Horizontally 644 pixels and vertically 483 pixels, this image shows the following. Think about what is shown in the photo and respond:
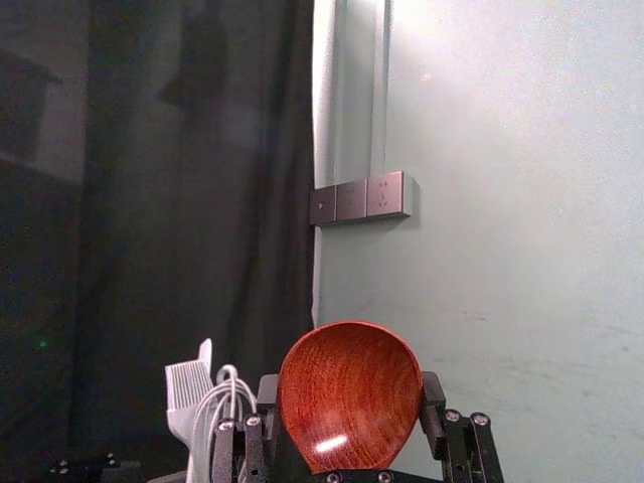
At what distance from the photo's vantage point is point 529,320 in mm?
631

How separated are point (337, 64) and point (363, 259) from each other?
50.7 cm

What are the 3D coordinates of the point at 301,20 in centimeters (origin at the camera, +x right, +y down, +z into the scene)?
(-5.1, -57.3, 101.7)

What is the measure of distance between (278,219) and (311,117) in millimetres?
279

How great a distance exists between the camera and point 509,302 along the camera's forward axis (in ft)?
2.146

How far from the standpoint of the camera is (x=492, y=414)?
65.1 cm

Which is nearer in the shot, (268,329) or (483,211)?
(483,211)

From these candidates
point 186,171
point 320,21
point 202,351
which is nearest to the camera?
point 202,351

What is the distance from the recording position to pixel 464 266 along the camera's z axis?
0.715 metres

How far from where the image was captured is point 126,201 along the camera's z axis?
2.575 feet

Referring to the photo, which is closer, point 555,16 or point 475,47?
point 555,16

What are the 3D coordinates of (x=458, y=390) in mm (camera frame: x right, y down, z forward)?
(242, 262, 694)

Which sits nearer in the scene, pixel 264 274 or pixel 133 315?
pixel 133 315

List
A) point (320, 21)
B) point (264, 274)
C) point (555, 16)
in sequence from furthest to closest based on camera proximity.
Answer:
point (320, 21) → point (264, 274) → point (555, 16)

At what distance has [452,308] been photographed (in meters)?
0.721

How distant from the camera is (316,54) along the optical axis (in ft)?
3.376

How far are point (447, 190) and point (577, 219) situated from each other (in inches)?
8.86

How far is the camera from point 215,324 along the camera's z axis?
859 millimetres

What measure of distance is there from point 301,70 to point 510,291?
726mm

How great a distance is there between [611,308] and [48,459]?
91.7 cm

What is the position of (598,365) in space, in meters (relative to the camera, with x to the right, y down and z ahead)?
(0.397, 0.177, 0.562)

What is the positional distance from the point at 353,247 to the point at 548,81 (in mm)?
480

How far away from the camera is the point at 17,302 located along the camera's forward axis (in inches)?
26.36
